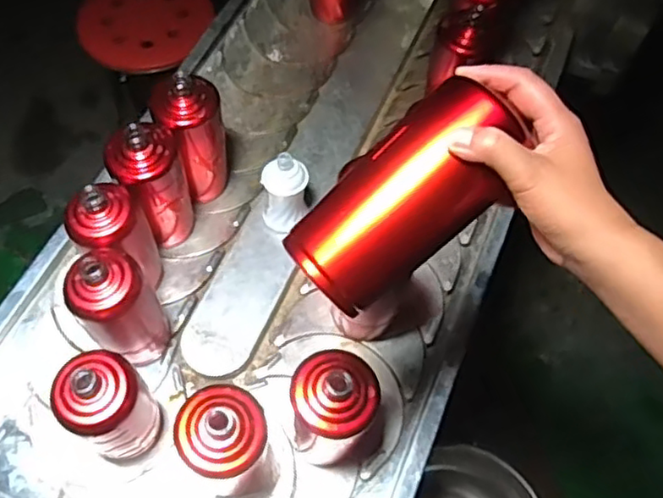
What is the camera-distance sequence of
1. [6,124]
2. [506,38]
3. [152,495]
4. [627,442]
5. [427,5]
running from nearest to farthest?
[152,495]
[506,38]
[427,5]
[627,442]
[6,124]

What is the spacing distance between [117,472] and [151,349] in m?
0.140

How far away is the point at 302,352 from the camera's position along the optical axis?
2.609ft

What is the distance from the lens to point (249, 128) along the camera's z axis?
0.969m

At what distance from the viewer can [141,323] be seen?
29.06 inches

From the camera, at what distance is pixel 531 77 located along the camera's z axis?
42.8 centimetres

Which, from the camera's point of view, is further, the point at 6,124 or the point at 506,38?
the point at 6,124

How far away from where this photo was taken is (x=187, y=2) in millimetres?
1468

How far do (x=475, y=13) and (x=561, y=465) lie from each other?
3.282 ft

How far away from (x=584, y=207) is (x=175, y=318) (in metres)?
0.556

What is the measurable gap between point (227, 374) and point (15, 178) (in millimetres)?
1228

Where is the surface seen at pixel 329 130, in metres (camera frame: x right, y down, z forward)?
(-0.003, -0.173, 0.950)

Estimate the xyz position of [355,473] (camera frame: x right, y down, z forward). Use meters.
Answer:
(0.027, 0.250, 0.725)

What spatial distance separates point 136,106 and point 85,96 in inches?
27.62

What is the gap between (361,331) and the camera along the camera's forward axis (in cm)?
79.9

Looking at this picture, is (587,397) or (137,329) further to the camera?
(587,397)

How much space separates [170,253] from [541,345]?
90.4 cm

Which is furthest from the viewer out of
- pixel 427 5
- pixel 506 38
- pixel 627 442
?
pixel 627 442

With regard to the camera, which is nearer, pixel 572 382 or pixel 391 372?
pixel 391 372

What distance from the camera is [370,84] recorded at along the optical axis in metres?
1.019

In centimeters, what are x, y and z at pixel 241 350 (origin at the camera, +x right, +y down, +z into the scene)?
(-10.9, 12.2, 77.6)

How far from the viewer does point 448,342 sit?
2.606ft

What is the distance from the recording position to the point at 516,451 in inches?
56.89
